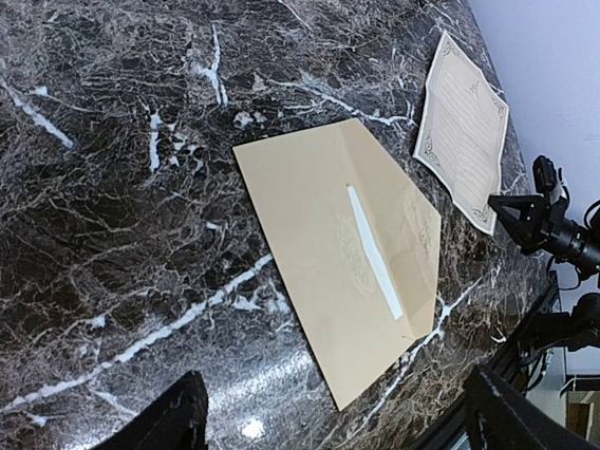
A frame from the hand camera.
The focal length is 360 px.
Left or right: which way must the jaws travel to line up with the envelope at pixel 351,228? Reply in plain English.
In the photo, the envelope at pixel 351,228 is found to the right of the gripper.
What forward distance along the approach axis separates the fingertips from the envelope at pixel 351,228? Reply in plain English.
The approach-axis offset between the TCP and the envelope at pixel 351,228 is 7.8 inches.
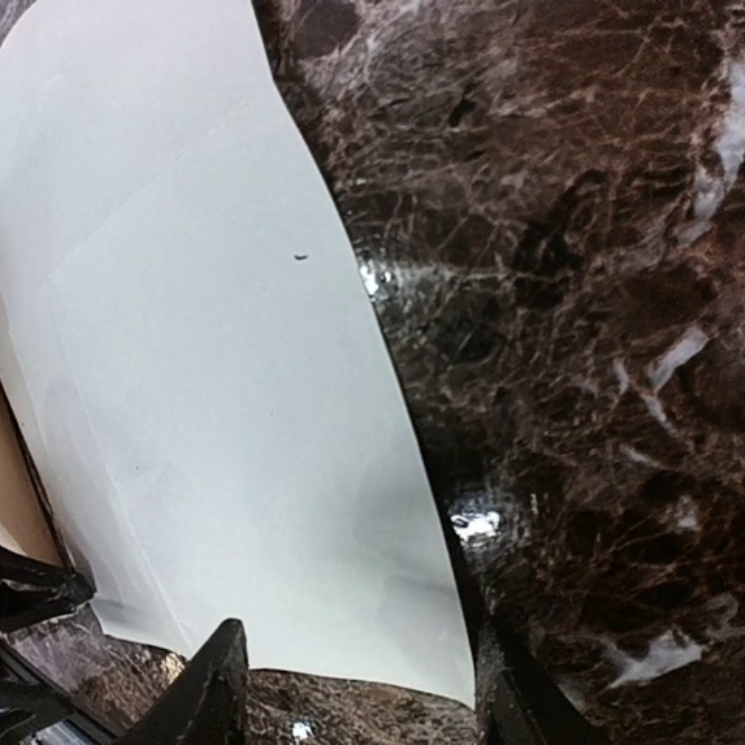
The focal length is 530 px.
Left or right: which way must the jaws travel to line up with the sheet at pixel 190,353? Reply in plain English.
In the photo, the sheet at pixel 190,353 is found to the left of the gripper.
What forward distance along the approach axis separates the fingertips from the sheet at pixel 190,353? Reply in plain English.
The approach-axis offset between the TCP and the sheet at pixel 190,353 is 2.1 inches.
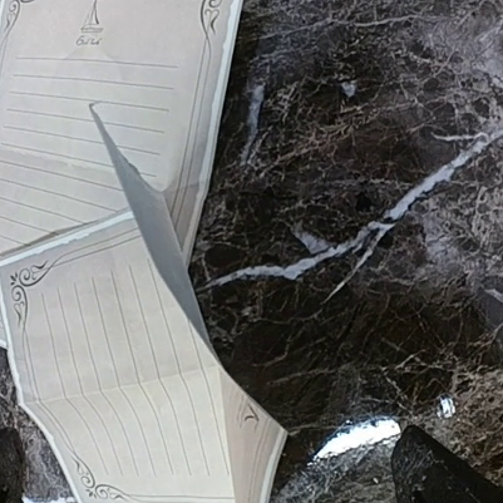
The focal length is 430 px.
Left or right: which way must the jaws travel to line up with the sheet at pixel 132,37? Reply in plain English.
In the photo, the sheet at pixel 132,37 is found to the left of the gripper.
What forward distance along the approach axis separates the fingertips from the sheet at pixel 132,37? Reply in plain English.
The approach-axis offset between the TCP and the sheet at pixel 132,37 is 7.8 inches.
